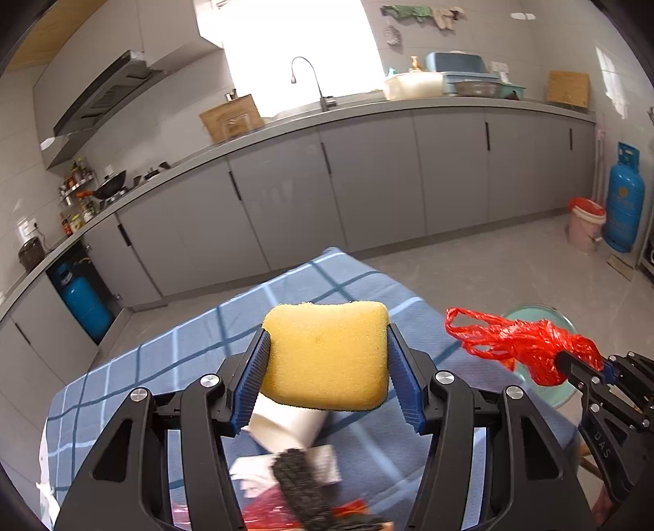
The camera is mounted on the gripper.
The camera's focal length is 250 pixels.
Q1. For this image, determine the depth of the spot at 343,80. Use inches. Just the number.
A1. 50.0

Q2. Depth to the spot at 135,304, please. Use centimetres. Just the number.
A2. 147.1

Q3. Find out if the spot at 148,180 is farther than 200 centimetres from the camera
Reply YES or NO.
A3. NO.

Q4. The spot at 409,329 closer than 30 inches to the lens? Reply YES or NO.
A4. YES.

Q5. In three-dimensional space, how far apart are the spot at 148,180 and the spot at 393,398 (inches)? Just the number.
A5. 55.9

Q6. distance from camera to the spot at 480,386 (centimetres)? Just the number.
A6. 22.1

